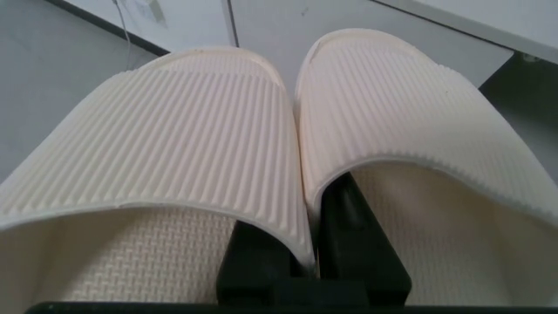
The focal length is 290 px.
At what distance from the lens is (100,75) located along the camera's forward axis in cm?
120.9

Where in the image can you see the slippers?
(200, 131)
